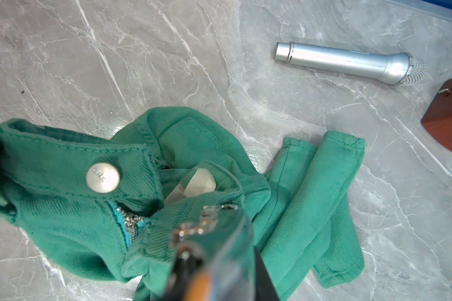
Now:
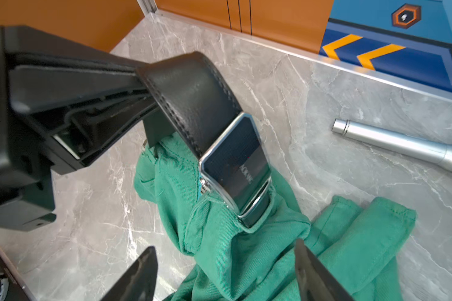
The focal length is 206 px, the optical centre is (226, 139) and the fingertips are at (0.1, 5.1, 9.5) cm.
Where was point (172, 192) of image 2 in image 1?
[76, 244]
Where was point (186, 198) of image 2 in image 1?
[104, 245]
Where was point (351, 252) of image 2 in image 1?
[313, 203]
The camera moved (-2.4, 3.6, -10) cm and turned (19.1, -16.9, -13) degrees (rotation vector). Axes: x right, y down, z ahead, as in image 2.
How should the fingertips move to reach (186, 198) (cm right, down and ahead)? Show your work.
Match in image 1: (104, 245)
Lens distortion: small
With the camera's turn undone = (104, 245) rotated by (-19.1, 16.9, 13) degrees = (129, 297)
Parallax in y = 297 - 198 = 99 px
Pixels from centre = 297 - 139 = 158 px
Depth = (focal length * move down - pixels from centre * move ahead) / parallax = (206 * 3.6 - 158 * (-10)) / 99 = (741.6 - (-1580)) / 99 = 2321.6 / 99 = 23.5 cm
Right of the camera ≈ -4.6 cm
Down from the camera ≈ 6.2 cm
Offset = (right, down, depth) - fingertips = (-4.6, 6.2, 23.5) - (0.1, 5.1, 9.5) = (-4.7, 1.1, 14.0) cm
Between the fingers? no
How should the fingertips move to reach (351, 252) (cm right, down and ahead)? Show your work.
Match in image 1: (313, 203)
Lens distortion: small
With the camera's turn undone = (313, 203) rotated by (-19.1, 16.9, 13) degrees = (395, 354)
Parallax in y = 354 - 252 = 102 px
Pixels from centre = 354 - 139 = 215 px
Depth = (focal length * move down - pixels from centre * move ahead) / parallax = (206 * 3.6 - 215 * (-10)) / 102 = (741.6 - (-2150)) / 102 = 2891.6 / 102 = 28.3 cm
Right of the camera ≈ 17.2 cm
Down from the camera ≈ 14.6 cm
Offset = (right, down, depth) - fingertips = (17.2, 14.6, 28.3) - (0.1, 5.1, 9.5) = (17.1, 9.5, 18.8) cm
Between the fingers? no
